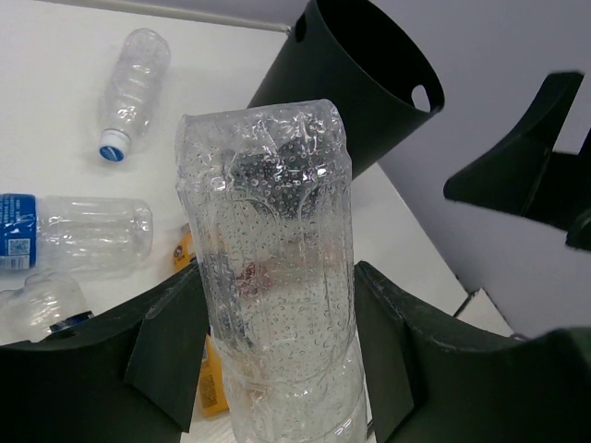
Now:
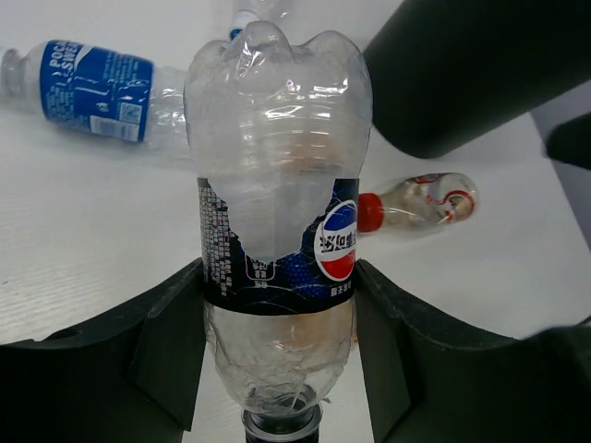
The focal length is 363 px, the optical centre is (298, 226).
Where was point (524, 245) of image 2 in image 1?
[396, 271]
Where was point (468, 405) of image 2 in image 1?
on the gripper
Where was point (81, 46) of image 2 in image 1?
out of view
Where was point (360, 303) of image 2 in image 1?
on the gripper
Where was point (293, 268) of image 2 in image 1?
moved
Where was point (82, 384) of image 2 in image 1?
on the gripper
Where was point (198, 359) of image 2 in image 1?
on the gripper
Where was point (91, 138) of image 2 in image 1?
out of view
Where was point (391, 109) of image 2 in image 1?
hidden
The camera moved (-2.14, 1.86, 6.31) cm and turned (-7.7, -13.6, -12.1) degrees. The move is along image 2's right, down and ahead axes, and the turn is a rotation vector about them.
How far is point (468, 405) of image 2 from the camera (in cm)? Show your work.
In image 1: it moves with the camera, so can't triangulate
Estimated depth ≈ 5.2 cm
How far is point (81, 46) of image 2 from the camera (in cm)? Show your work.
In image 1: out of view, so can't triangulate
Estimated depth ≈ 25.1 cm
